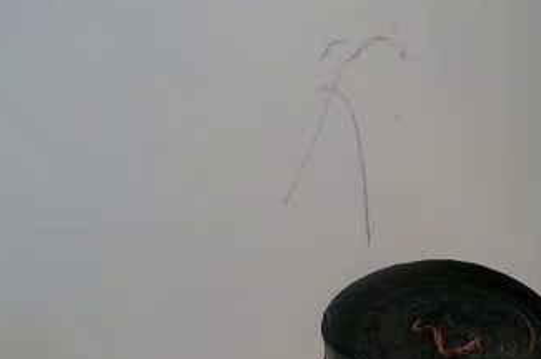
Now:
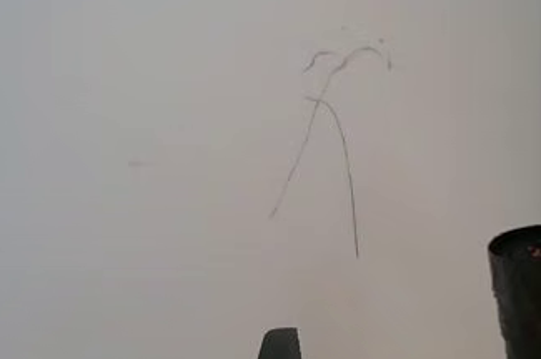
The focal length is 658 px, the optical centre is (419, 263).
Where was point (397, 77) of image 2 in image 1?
[409, 66]
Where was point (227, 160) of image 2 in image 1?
[242, 145]
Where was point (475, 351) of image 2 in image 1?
hidden
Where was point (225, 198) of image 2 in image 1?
[240, 183]
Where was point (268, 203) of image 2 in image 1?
[282, 188]
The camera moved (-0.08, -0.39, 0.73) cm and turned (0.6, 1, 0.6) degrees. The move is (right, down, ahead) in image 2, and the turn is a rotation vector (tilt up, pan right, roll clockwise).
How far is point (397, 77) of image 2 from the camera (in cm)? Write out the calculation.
In image 1: (409, 66)
Lens distortion: small
Corrected for the turn = (409, 66) rotated by (-0.6, -1, -0.6) degrees = (396, 74)
Shift in y = 74 - 77 = -3 px, too small to triangulate
Estimated depth: about 46.0 cm
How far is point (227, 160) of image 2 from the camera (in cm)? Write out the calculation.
In image 1: (242, 145)
Lens distortion: small
Corrected for the turn = (242, 145) rotated by (-0.6, -1, -0.6) degrees = (229, 153)
Shift in y = 153 - 160 = -7 px, too small to triangulate
Estimated depth: about 31.6 cm
